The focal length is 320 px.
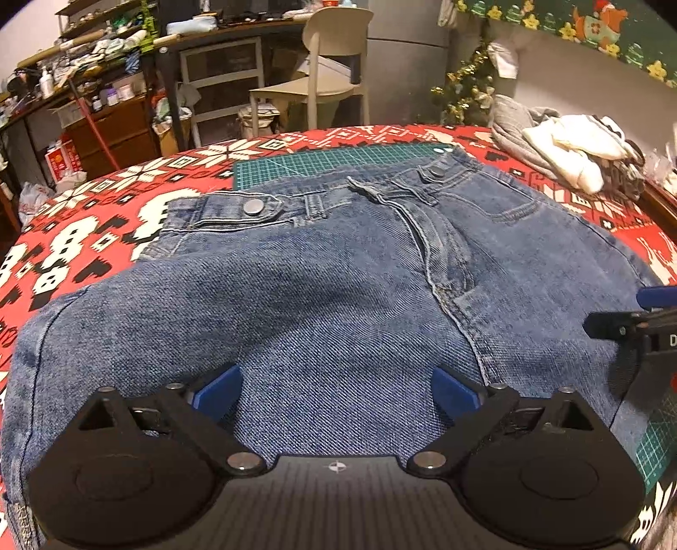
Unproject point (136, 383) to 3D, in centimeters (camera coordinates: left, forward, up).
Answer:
(8.1, 10.5, -3.5)

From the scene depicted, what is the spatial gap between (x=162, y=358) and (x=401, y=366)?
11.3 centimetres

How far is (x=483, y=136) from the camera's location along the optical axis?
450 millimetres

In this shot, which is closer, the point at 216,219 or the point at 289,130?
the point at 216,219

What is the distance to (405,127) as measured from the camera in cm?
45.0

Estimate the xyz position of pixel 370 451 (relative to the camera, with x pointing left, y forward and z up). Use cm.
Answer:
(-1.5, 12.8, -6.9)

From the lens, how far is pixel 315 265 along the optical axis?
163 mm

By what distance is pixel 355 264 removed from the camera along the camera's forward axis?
0.588 feet

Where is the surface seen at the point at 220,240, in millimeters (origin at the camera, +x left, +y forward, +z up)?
(86, 220, 41)

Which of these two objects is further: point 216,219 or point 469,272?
point 216,219

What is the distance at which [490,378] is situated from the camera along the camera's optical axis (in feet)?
0.484

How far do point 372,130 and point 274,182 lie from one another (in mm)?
233

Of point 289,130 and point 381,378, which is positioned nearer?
point 381,378

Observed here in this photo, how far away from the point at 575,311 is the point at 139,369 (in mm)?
260

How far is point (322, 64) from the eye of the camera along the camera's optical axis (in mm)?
1241

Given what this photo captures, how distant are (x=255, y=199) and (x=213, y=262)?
0.133m

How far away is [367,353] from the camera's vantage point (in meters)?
0.160

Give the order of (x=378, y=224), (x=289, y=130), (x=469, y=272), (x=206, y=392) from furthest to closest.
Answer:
(x=289, y=130) → (x=378, y=224) → (x=469, y=272) → (x=206, y=392)

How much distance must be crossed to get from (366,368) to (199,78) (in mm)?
1875

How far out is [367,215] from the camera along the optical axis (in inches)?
9.18

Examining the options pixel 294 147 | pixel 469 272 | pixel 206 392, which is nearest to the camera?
pixel 206 392

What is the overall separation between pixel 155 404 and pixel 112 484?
0.138ft

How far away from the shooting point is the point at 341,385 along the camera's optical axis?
0.149 m
